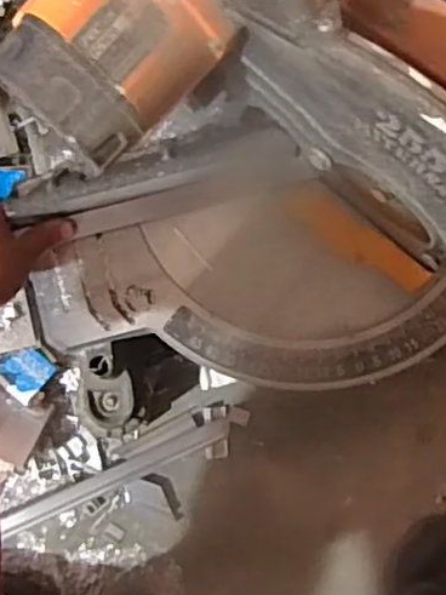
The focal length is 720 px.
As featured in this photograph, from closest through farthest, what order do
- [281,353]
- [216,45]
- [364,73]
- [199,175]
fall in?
1. [364,73]
2. [216,45]
3. [199,175]
4. [281,353]

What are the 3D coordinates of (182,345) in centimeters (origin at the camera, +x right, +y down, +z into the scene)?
(-3.4, 4.0, 59.5)

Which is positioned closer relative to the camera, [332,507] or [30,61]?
[30,61]

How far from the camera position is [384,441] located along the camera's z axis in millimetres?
724

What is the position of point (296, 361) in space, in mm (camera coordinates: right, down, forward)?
(60, 53, 599)

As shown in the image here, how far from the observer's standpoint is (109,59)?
0.391m

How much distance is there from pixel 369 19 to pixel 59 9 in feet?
0.568

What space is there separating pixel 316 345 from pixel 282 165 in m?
0.154

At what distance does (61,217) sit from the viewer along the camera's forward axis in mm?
576

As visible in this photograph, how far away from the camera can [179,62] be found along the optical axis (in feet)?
1.345

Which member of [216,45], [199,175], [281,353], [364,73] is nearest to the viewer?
[364,73]

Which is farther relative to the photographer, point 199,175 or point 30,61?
point 199,175

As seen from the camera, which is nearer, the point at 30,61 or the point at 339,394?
the point at 30,61

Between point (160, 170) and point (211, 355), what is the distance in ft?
0.524

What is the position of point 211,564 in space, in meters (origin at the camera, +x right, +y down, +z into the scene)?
(-0.012, 0.267, 0.735)

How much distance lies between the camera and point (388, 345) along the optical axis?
1.950 feet

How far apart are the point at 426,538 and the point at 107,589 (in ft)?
1.024

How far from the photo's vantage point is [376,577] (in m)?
0.708

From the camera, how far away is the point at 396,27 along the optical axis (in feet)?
1.311

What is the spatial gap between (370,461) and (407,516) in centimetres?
6.1

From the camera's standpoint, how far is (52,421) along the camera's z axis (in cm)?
72.8

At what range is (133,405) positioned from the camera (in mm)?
657

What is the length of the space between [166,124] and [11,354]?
26.7 centimetres
